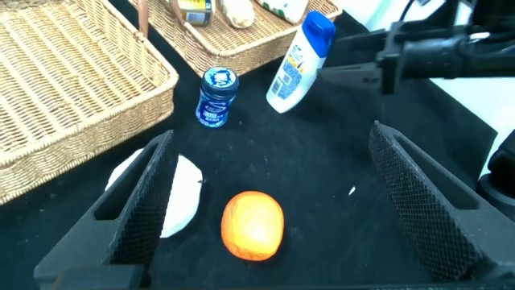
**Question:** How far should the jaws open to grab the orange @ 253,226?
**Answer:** Something like 6.9 cm.

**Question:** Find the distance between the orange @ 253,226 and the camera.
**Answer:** I'd estimate 27.0 cm.

